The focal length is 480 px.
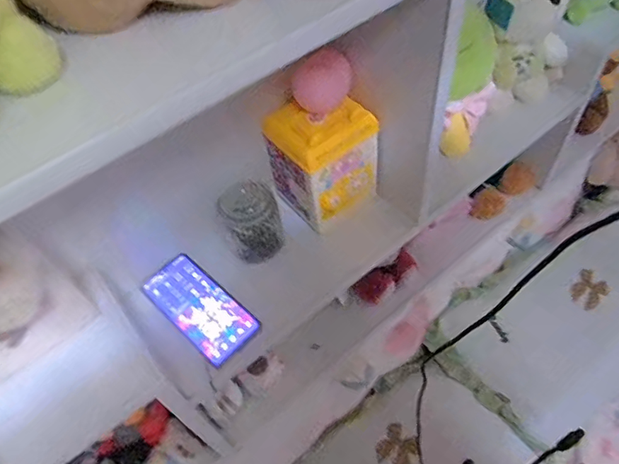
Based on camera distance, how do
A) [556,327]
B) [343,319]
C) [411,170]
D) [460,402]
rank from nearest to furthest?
[411,170], [343,319], [460,402], [556,327]

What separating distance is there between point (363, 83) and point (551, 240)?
3.454 feet

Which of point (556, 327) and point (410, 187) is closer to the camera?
point (410, 187)

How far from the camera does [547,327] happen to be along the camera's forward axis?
1.50 metres

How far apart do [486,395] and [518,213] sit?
20.53 inches

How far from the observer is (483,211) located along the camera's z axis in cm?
105.9

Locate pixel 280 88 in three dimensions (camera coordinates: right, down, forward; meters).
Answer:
(-0.035, -0.174, 0.586)

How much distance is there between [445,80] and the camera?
1.669 feet

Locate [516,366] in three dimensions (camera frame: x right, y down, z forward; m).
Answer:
(0.597, 0.390, 1.398)

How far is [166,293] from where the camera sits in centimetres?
65.2

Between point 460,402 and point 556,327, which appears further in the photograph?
point 556,327

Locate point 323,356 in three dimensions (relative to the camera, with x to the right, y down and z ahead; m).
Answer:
(0.034, 0.303, 1.174)

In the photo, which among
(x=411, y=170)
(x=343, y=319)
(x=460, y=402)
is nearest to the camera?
(x=411, y=170)

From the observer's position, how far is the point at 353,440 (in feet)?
4.01

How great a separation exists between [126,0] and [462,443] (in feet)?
4.43

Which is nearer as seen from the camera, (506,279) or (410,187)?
(410,187)

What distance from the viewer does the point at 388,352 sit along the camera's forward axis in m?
1.28

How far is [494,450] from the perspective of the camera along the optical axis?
51.67 inches

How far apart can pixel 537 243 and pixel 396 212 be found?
0.88 meters

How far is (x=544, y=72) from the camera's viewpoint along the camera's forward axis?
907 mm

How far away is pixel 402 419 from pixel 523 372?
0.41m

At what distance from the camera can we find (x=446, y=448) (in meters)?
1.32

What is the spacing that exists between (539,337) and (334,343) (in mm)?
693
